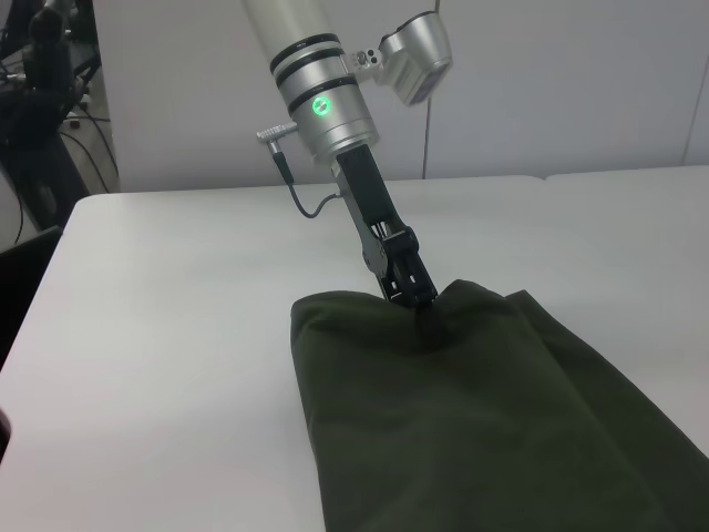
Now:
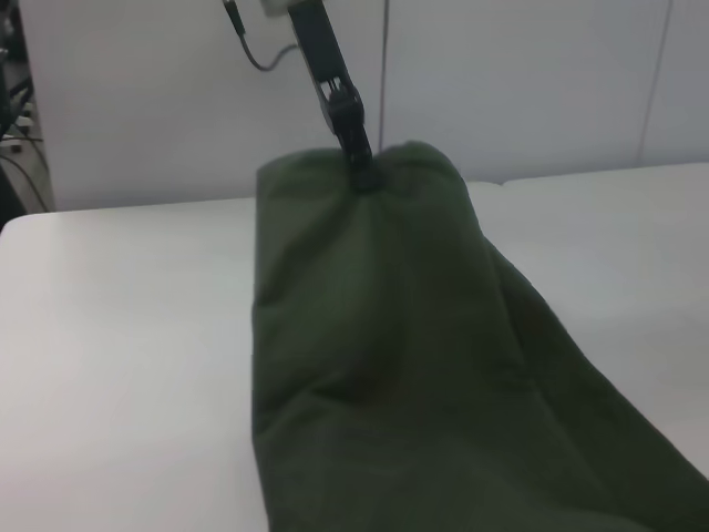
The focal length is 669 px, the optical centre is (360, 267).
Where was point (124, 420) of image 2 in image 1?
[184, 390]
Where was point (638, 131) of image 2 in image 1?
[684, 130]
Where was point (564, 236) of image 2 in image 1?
[601, 234]
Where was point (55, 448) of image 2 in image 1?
[125, 412]
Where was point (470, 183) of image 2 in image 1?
[512, 177]
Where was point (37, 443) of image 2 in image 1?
[108, 407]
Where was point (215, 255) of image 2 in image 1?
[266, 241]
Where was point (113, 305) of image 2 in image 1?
[173, 284]
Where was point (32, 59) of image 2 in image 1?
[103, 50]
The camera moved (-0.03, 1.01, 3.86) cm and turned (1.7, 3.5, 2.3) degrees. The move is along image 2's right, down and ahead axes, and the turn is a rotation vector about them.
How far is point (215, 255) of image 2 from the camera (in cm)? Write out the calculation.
In image 1: (266, 241)
Lens distortion: small
With the camera's turn undone = (266, 241) rotated by (-1.7, -3.5, -2.3) degrees = (223, 265)
Shift in y = 265 - 255 = 10 px
Pixels from centre = 265 - 267 = -2 px
Depth = (focal length * move down - pixels from centre * move ahead) / shift = (669 * 1.01 - (-2) * 3.86) / 10 = (675.69 - (-7.72)) / 10 = 683.41 / 10 = 68.3 cm
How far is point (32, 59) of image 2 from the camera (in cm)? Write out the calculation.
In image 1: (103, 50)
Lens distortion: small
With the camera's turn undone = (103, 50) rotated by (-1.7, -3.5, -2.3) degrees = (49, 78)
Shift in y = 78 - 59 = 19 px
Pixels from centre = 78 - 267 = -189 px
Depth = (focal length * move down - pixels from centre * move ahead) / shift = (669 * 1.01 - (-189) * 3.86) / 19 = (675.69 - (-729.54)) / 19 = 1405.23 / 19 = 74.0 cm
